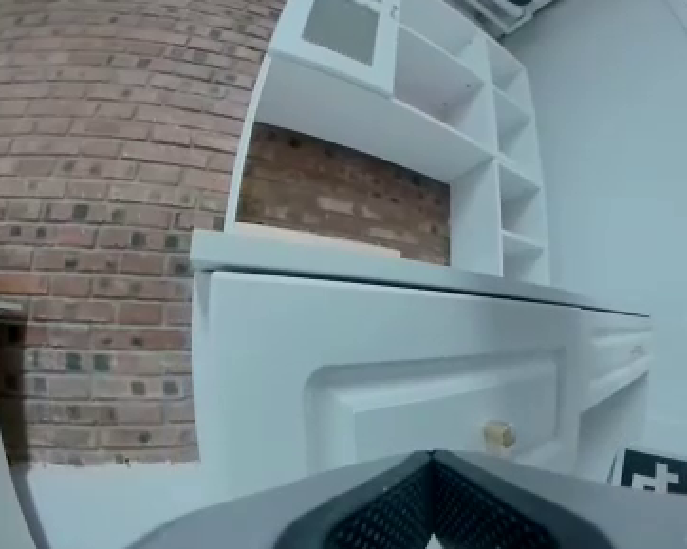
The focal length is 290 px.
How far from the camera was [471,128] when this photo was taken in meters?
0.933

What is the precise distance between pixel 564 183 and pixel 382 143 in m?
0.952

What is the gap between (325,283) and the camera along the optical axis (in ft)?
0.515

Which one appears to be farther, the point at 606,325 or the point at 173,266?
the point at 173,266

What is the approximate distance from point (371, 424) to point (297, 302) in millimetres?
81

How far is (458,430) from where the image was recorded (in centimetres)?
17.5

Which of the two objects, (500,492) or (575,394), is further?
(575,394)

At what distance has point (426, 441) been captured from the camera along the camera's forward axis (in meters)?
0.163

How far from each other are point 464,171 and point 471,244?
0.277m

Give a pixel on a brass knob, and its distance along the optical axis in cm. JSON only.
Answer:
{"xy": [500, 437], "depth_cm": 17.2}

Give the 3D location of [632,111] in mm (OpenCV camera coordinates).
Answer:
(1202, -803, 791)

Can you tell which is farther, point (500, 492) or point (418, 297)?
point (418, 297)

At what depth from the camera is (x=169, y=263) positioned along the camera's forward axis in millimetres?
733

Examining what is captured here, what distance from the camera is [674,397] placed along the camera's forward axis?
21.03 inches

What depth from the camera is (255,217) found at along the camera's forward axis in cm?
82.8

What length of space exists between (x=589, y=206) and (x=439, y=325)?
133.6 centimetres

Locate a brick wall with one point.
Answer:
(52, 175)

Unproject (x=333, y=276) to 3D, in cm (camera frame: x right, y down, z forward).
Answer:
(-0.6, 0.1, 16.5)

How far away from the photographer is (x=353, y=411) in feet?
0.495
